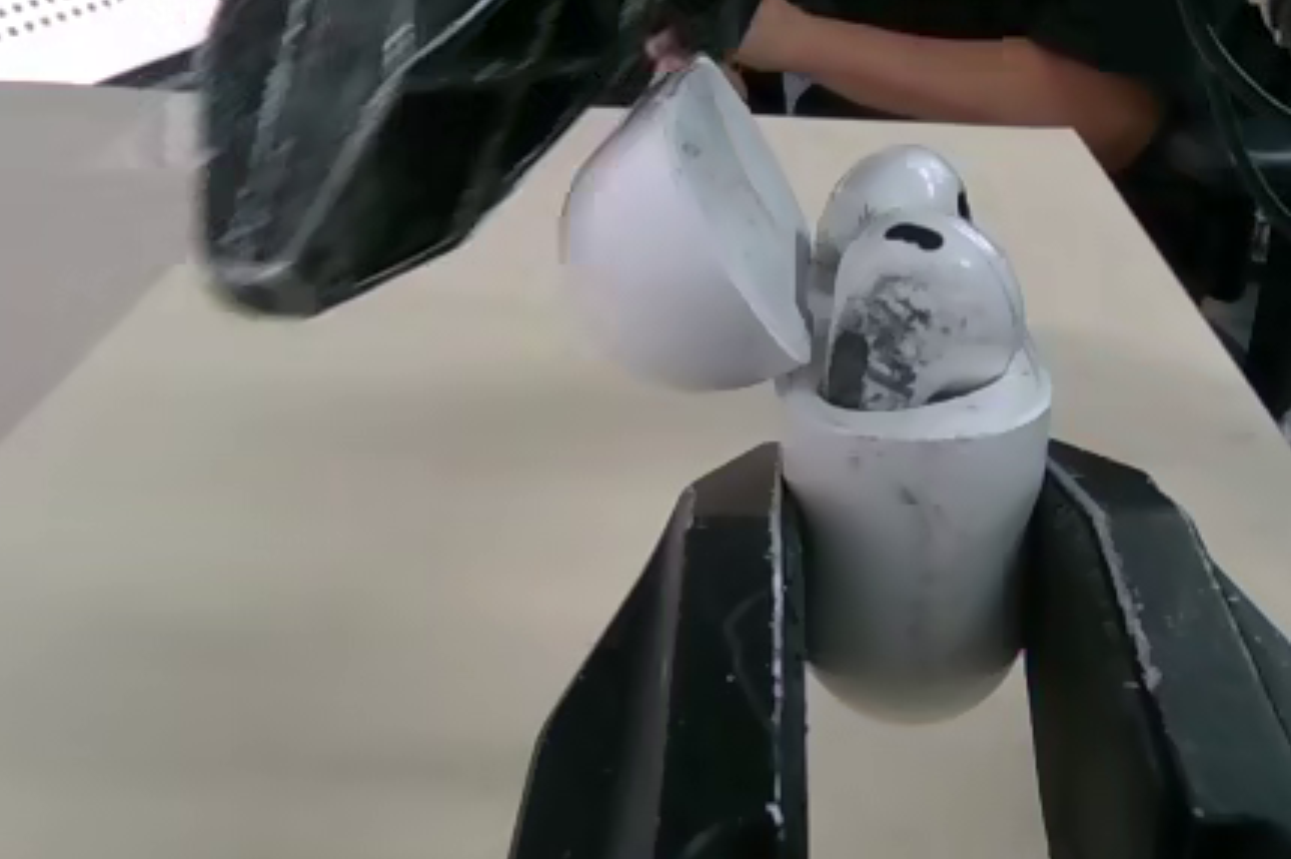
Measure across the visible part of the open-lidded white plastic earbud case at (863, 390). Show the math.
Real span: about 4.4 cm
Edge pixels: (660, 86), (1016, 617)
Apparent span = sqrt((1016 - 660)^2 + (617 - 86)^2) = 639 px
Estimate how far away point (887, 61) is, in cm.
84.3
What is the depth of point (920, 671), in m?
0.09
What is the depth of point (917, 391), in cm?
7.8
